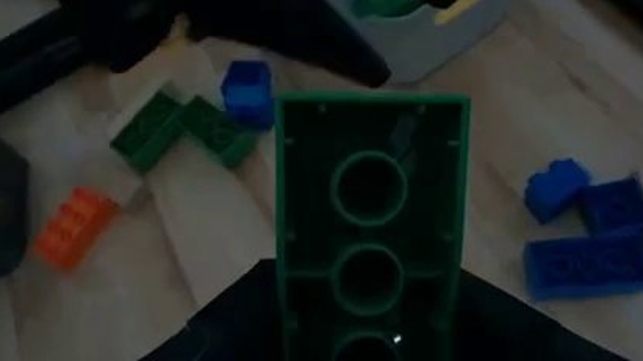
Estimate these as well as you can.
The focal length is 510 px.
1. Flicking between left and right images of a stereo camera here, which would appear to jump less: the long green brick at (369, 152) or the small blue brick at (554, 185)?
the small blue brick
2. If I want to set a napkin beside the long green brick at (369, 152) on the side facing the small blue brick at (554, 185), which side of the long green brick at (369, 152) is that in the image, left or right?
right
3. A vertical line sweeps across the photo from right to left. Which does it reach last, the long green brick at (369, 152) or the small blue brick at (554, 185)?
the long green brick
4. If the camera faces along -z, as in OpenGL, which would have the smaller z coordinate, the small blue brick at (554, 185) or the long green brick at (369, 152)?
the small blue brick
